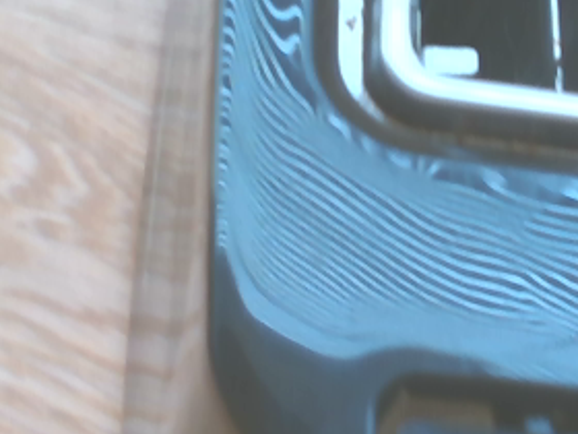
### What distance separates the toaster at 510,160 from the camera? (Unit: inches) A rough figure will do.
6 inches

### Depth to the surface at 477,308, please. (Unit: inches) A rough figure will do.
5 inches

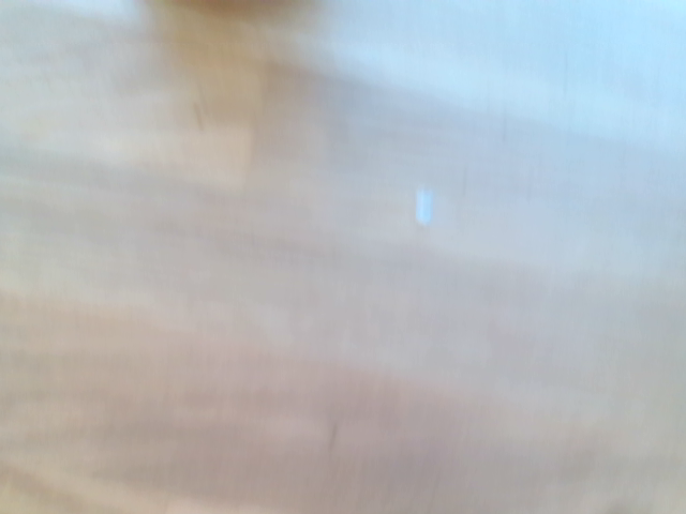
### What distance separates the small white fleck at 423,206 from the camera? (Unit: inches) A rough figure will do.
8 inches

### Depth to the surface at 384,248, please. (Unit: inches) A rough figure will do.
8 inches

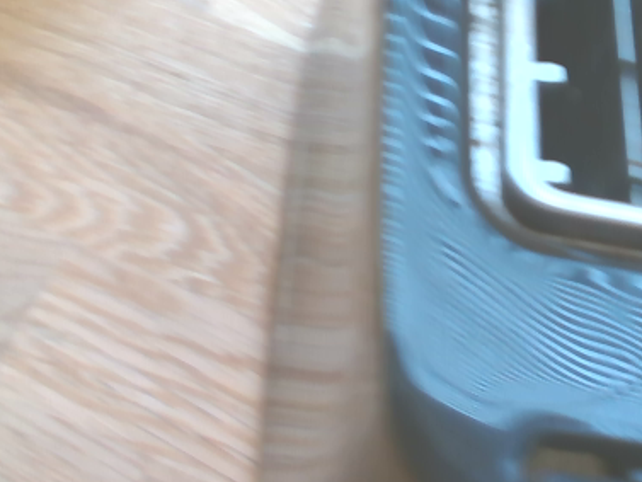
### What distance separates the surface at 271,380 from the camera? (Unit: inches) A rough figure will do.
11 inches

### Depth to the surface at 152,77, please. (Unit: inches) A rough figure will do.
13 inches

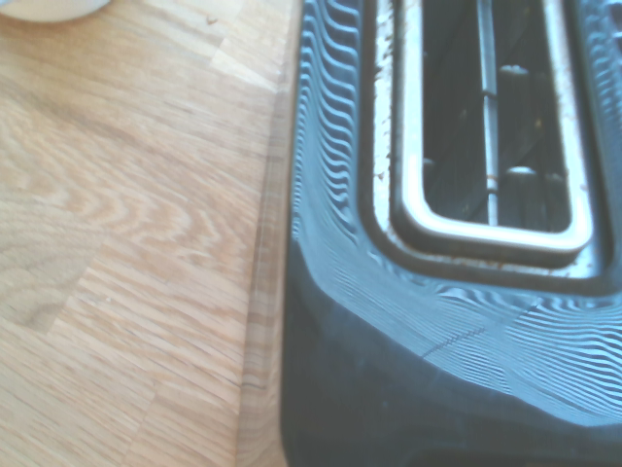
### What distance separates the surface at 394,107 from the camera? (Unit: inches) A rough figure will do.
5 inches

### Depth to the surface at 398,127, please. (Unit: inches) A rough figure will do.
4 inches

